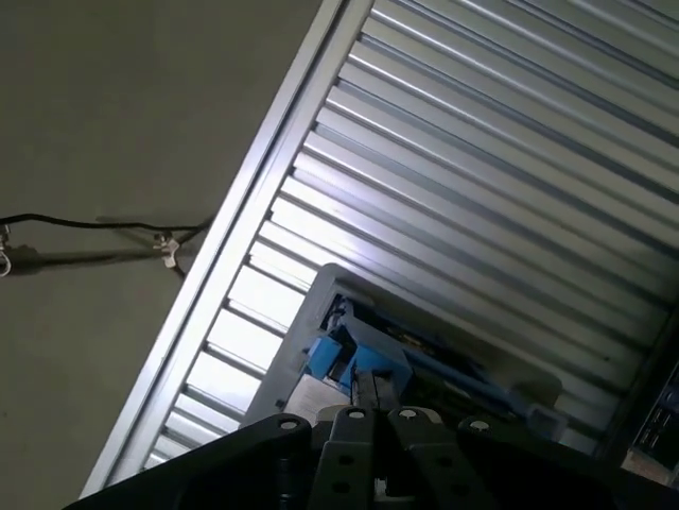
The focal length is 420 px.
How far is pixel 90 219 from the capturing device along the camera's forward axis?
1122 millimetres

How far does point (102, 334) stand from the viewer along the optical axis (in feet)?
3.79

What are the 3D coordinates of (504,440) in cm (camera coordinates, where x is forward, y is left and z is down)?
(9.7, -3.8, 4.3)

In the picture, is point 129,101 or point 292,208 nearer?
point 292,208

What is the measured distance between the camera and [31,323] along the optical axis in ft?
3.79

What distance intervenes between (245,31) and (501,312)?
1.07 metres

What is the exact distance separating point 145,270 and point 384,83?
101.1 cm

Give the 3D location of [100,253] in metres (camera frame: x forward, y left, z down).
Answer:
(1.146, 0.670, -0.011)

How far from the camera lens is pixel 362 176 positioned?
1.098 ft

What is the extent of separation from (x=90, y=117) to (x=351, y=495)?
1316 millimetres

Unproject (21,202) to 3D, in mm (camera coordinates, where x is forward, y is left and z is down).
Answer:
(1130, 879, -151)

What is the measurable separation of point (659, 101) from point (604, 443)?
0.911ft

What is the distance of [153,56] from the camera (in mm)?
1105

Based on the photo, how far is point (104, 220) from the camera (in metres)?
1.12

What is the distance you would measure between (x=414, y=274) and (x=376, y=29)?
7.84 inches

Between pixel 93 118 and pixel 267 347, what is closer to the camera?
pixel 267 347

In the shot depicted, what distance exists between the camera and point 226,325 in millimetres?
339

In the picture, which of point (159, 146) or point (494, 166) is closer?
point (494, 166)

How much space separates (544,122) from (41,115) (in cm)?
128.7

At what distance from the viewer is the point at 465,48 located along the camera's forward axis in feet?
1.08

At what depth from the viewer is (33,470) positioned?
1185 millimetres
